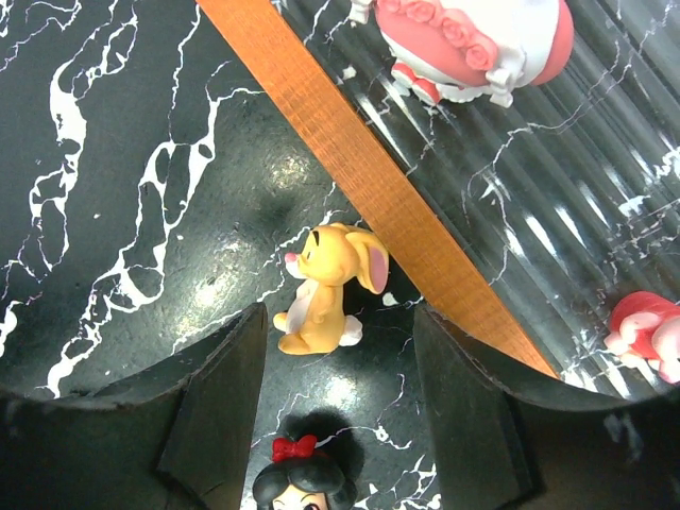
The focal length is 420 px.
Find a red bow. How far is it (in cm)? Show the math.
Pixel: (284, 448)
Opposite edges: (273, 450), (314, 446)
Size in the image = sqrt((314 - 273)**2 + (450 - 446)**2) = 41 px
Actual size ~ 1.7 cm
Distance = focal length * actual size / size in the image = 420 * 1.7 / 41 = 17.4 cm
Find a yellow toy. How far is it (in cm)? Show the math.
Pixel: (338, 254)
Opposite edges: (320, 353), (344, 226)
Size in the image = sqrt((344 - 320)**2 + (353 - 226)**2) = 129 px
Actual size ~ 4.8 cm
Distance = focal length * actual size / size in the image = 420 * 4.8 / 129 = 15.6 cm
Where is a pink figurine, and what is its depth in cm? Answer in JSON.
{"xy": [461, 50], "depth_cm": 9.3}
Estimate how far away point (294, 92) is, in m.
0.140
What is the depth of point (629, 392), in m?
0.160
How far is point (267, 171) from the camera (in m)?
0.169
